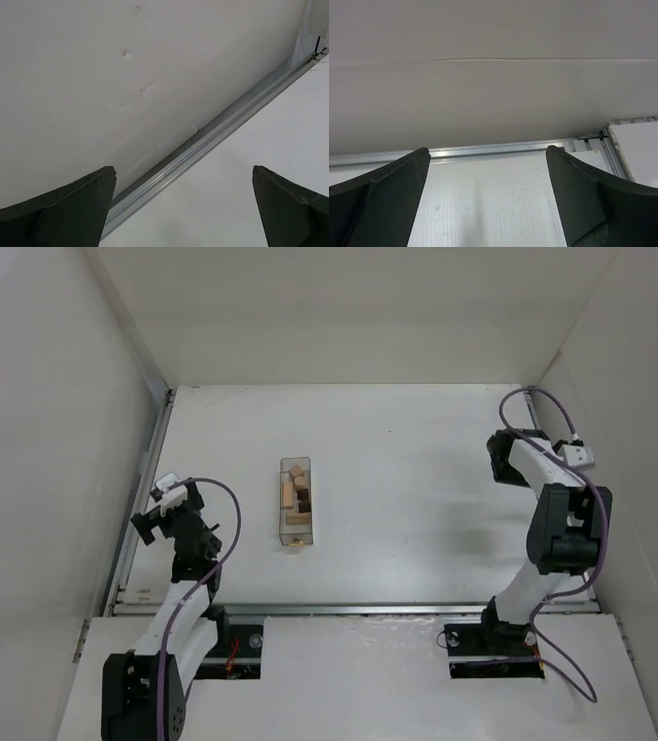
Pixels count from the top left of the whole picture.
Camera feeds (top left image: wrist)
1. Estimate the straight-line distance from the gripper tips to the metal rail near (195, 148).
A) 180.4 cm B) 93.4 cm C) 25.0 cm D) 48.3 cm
C
